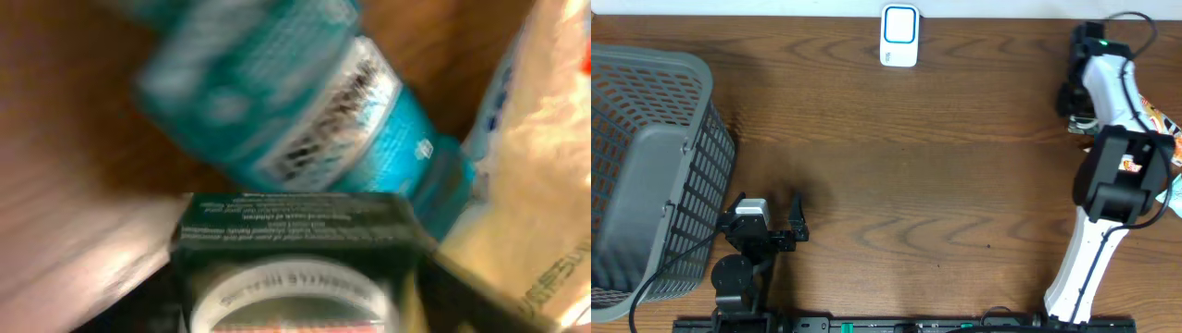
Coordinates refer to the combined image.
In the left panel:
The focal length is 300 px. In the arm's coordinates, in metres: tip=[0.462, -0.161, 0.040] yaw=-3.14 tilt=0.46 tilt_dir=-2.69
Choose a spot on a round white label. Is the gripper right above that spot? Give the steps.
Round white label: at (295, 277)
Spot straight below the gripper: (292, 275)
Error right in the image ≈ -0.004 m
Error up in the image ≈ 0.009 m
Image right, in the arm's axes = (cos(yaw), sin(yaw)) = (cos(-3.14), sin(-3.14)) = (-1.000, -0.002)
Image up, in the arm's axes = (-sin(yaw), cos(yaw)) = (0.002, -1.000)
Move = error right · image right + error up · image up = -0.004 · (-1.000, -0.002) + 0.009 · (0.002, -1.000) = (0.004, -0.009) m
New position = tip + move = (0.462, -0.161) + (0.004, -0.009) = (0.466, -0.170) m
Distance to move = √(0.004² + (-0.009)²) = 0.010 m
Lined up (within 0.02 m)? 0.010 < 0.02, so yes
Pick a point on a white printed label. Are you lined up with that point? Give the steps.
White printed label: at (334, 113)
Spot straight below the gripper: (292, 275)
Error right in the image ≈ 0.018 m
Error up in the image ≈ 0.050 m
Image right, in the arm's axes = (cos(yaw), sin(yaw)) = (cos(-3.14), sin(-3.14)) = (-1.000, -0.002)
Image up, in the arm's axes = (-sin(yaw), cos(yaw)) = (0.002, -1.000)
Move = error right · image right + error up · image up = 0.018 · (-1.000, -0.002) + 0.050 · (0.002, -1.000) = (-0.018, -0.050) m
New position = tip + move = (0.462, -0.161) + (-0.018, -0.050) = (0.444, -0.211) m
Distance to move = √((-0.018)² + (-0.050)²) = 0.053 m
Lined up (within 0.02 m)? 0.053 ≥ 0.02, so no
